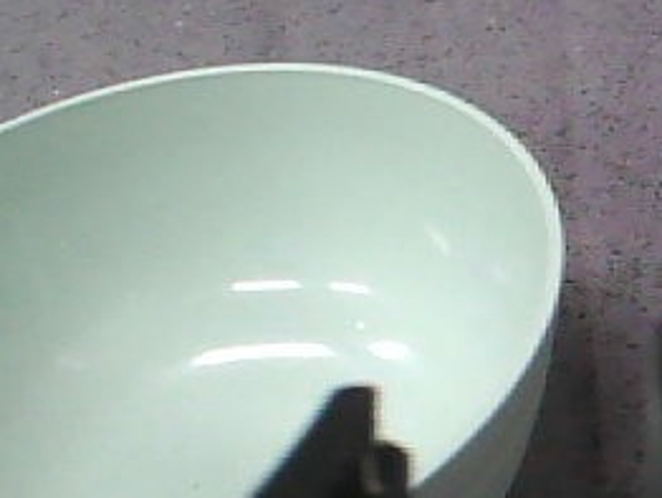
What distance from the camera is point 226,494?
0.38 metres

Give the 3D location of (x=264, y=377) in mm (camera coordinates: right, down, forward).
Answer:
(-20, 40, 403)

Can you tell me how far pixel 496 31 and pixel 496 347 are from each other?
0.27 meters

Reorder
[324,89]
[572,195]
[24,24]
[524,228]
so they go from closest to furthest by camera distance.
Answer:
[524,228]
[324,89]
[572,195]
[24,24]

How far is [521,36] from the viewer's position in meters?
0.58

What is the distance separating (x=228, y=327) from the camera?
1.352 feet

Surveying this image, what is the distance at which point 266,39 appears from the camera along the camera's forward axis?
61.4 cm

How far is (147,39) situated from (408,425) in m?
0.32

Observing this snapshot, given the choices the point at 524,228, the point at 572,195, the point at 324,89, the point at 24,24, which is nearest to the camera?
the point at 524,228

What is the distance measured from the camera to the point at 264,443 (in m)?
0.39

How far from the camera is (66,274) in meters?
0.40

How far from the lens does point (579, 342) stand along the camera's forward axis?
409mm

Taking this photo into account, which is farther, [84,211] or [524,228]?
[84,211]

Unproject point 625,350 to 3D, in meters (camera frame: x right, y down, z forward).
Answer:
(0.096, 0.033, 0.402)

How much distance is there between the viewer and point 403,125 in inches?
14.60

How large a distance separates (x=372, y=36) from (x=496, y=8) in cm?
6.3

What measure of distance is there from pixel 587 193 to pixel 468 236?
12.5 cm

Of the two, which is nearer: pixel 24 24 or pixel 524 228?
pixel 524 228

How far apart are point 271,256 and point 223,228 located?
18mm

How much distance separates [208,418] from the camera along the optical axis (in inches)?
15.62

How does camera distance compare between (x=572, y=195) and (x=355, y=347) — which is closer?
(x=355, y=347)

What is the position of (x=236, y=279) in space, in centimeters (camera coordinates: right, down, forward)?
(-3.0, 0.9, 41.4)

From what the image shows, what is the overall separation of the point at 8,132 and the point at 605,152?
0.23m
